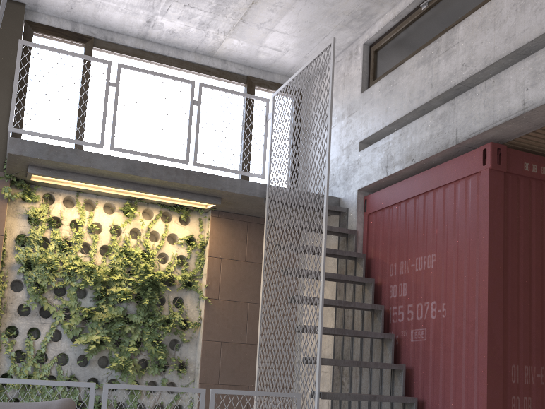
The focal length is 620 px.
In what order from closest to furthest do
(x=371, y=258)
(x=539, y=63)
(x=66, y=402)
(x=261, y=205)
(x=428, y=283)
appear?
1. (x=66, y=402)
2. (x=539, y=63)
3. (x=428, y=283)
4. (x=371, y=258)
5. (x=261, y=205)

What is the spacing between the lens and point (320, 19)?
24.0ft

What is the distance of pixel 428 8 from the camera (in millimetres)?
6592

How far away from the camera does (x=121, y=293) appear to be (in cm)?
687

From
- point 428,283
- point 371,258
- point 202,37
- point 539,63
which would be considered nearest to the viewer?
point 539,63

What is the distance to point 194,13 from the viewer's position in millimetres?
7292

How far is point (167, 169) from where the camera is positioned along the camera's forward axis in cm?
655

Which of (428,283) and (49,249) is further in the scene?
(49,249)

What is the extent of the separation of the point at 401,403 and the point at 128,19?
17.2 feet

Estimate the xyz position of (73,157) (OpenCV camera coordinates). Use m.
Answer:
(-1.97, -0.46, 6.16)

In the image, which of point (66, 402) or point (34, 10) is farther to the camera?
point (34, 10)

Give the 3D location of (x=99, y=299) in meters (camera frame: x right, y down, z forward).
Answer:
(-1.98, 1.07, 6.90)

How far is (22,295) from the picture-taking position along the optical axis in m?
6.57

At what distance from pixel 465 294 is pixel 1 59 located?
215 inches

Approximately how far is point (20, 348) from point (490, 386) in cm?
473

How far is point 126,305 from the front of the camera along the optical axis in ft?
23.0

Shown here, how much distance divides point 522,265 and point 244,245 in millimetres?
3357

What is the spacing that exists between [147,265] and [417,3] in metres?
4.02

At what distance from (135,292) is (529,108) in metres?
4.40

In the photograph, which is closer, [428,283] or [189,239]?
[428,283]

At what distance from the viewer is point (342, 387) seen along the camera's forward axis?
6606 mm

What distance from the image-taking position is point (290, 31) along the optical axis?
298 inches

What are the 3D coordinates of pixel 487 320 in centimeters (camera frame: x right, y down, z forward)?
(173, 94, 501)
